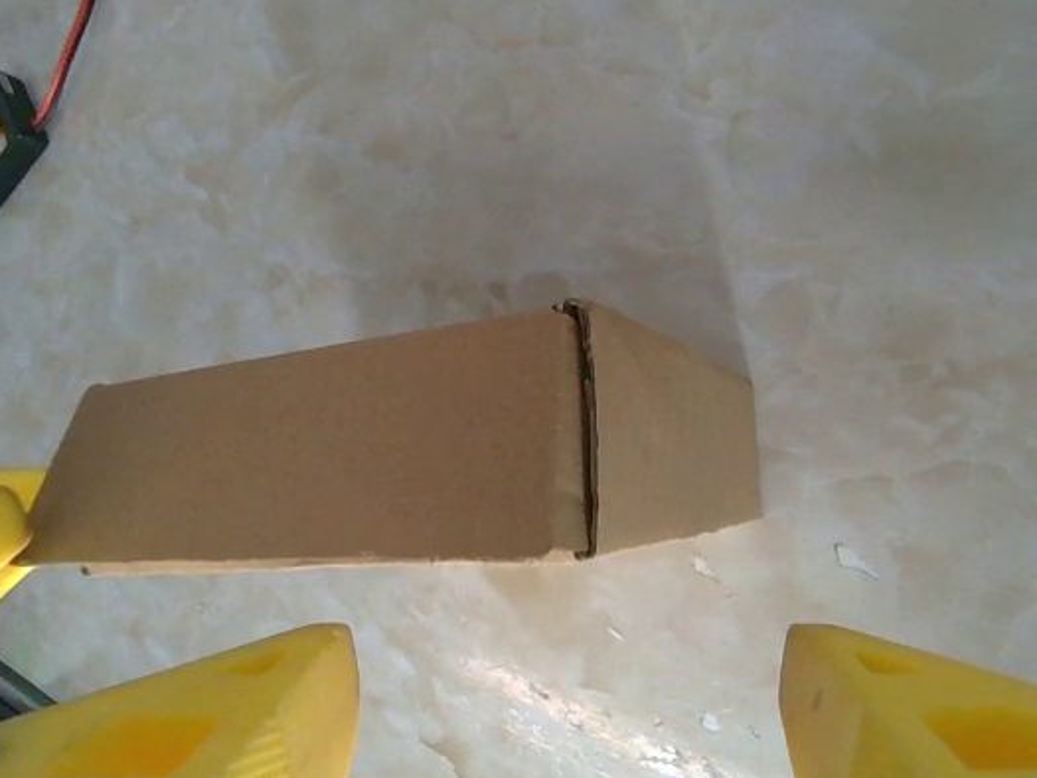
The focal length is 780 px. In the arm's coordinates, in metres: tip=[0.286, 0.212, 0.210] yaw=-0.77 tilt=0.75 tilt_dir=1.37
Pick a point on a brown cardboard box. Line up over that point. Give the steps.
Brown cardboard box: at (561, 431)
Where the gripper would land: (822, 550)
Gap right in the image ≈ -0.022 m
Gap up in the image ≈ 0.031 m
Image right, in the arm's axes = (cos(yaw), sin(yaw)) = (cos(-0.77), sin(-0.77)) = (0.718, -0.696)
Image up, in the arm's axes = (-sin(yaw), cos(yaw)) = (0.696, 0.718)
Move = gap right × image right + gap up × image up = -0.022 × (0.718, -0.696) + 0.031 × (0.696, 0.718) = (0.006, 0.038) m
New position = tip + move = (0.286, 0.212) + (0.006, 0.038) = (0.292, 0.250) m
Length of the move = √(0.006² + 0.038²) = 0.038 m
Lined up before moving (within 0.02 m)? 0.038 ≥ 0.02, so no
